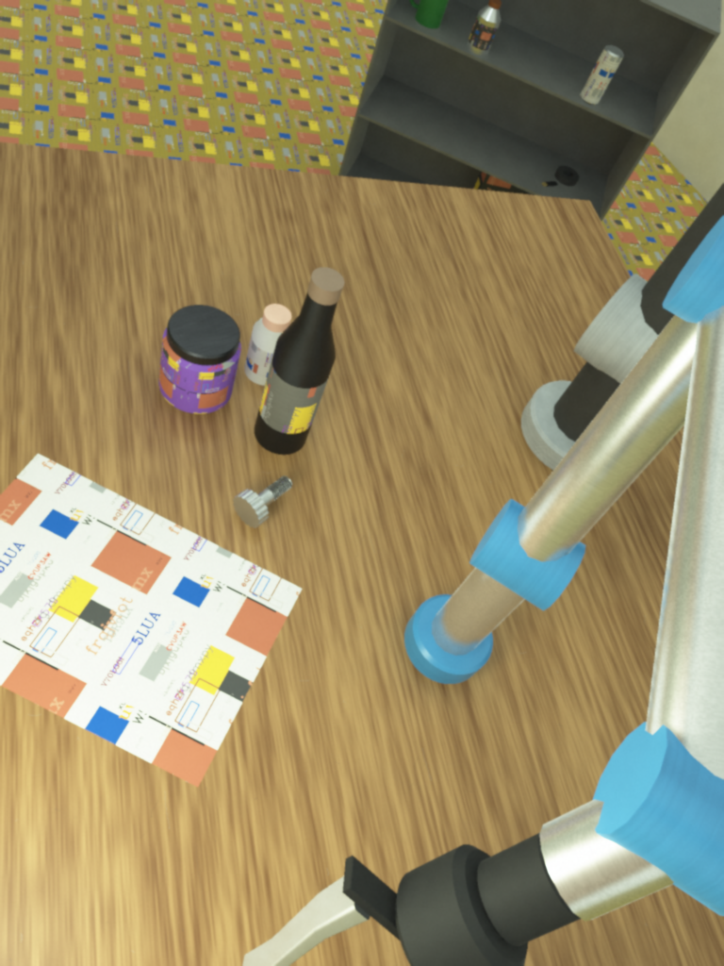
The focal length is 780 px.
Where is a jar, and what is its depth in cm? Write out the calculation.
Location: (199, 358)
Opposite edges: (188, 412), (209, 305)
Size in the image = sqrt((209 - 188)**2 + (412 - 305)**2) = 109 px
Actual size ~ 11.6 cm
Distance = focal length * actual size / size in the image = 780 * 11.6 / 109 = 83.0 cm
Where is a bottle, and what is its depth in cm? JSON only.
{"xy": [265, 341], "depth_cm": 85.8}
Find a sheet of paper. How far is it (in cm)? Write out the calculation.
Location: (128, 619)
Opposite edges: (61, 716), (163, 518)
Size in the image = sqrt((163 - 61)**2 + (716 - 518)**2) = 223 px
Actual size ~ 21.0 cm
Distance = focal length * actual size / size in the image = 780 * 21.0 / 223 = 73.5 cm
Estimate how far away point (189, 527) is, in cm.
78.6
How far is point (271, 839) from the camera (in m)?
0.650
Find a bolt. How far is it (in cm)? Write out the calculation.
Location: (257, 504)
Opposite edges: (240, 515), (291, 481)
Size in the image = sqrt((291 - 240)**2 + (515 - 481)**2) = 61 px
Actual size ~ 6.4 cm
Distance = focal length * actual size / size in the image = 780 * 6.4 / 61 = 81.8 cm
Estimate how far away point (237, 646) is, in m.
0.732
